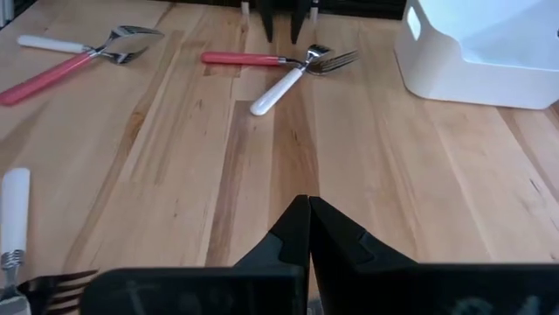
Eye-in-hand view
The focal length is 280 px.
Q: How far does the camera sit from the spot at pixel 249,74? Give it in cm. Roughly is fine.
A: 34 centimeters.
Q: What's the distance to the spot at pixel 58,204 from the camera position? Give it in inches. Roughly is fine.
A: 9 inches.
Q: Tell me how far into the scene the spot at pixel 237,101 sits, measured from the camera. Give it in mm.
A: 314 millimeters.
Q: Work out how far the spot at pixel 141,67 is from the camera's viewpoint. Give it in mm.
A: 337 millimeters.
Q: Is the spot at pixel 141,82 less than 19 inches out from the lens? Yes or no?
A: Yes.
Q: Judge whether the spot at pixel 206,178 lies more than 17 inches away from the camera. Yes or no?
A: No.
